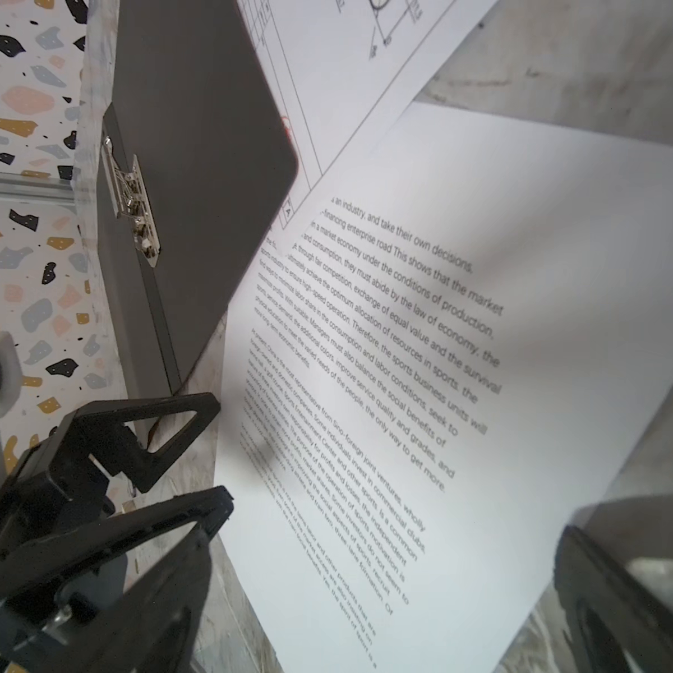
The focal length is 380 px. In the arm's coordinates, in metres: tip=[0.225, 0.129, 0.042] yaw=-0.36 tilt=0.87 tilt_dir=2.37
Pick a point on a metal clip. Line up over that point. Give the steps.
Metal clip: at (132, 211)
Going straight down, the gripper lands at: (457, 496)
Gap right in the picture ≈ -0.368 m
Gap up in the picture ≈ 0.115 m
Picture right, in the arm's axes = (cos(yaw), sin(yaw)) = (cos(-0.36), sin(-0.36)) = (0.936, -0.352)
Picture up, in the arm's axes = (-sin(yaw), cos(yaw)) = (0.352, 0.936)
Move = gap right × picture right + gap up × picture up = -0.368 × (0.936, -0.352) + 0.115 × (0.352, 0.936) = (-0.304, 0.237) m
New position = tip + move = (0.225, 0.129) + (-0.304, 0.237) = (-0.079, 0.366) m
Distance to move = √((-0.304)² + 0.237²) = 0.385 m
Lined up already (within 0.02 m)? 0.385 ≥ 0.02, so no
